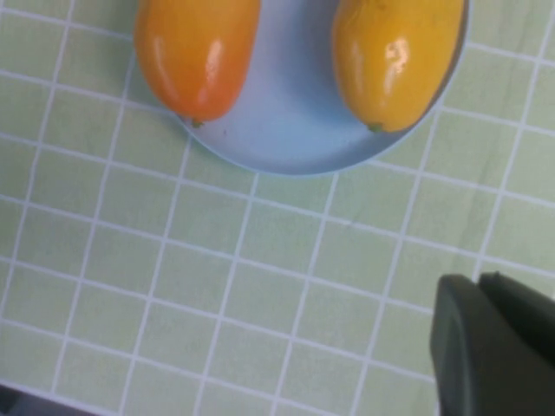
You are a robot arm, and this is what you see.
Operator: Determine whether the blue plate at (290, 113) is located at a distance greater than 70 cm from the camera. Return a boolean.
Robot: False
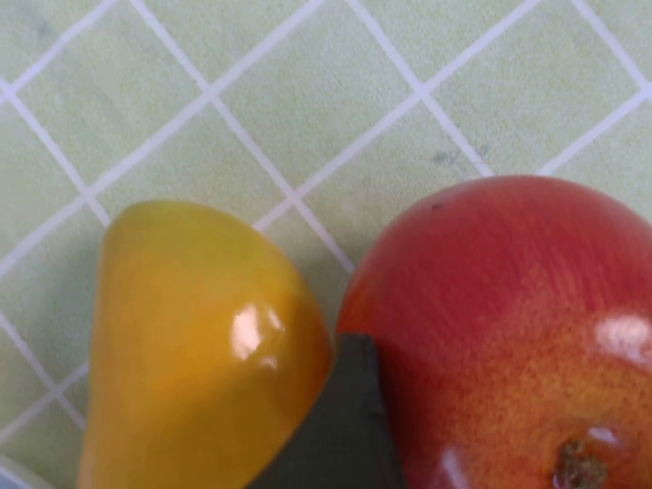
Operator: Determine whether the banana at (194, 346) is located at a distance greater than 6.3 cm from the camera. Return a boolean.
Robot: True
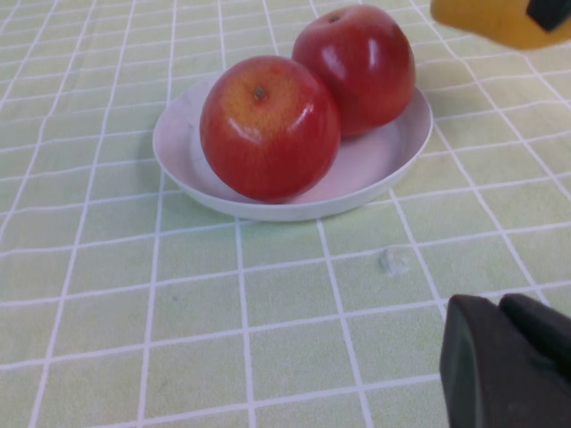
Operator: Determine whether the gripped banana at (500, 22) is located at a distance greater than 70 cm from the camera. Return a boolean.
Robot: False
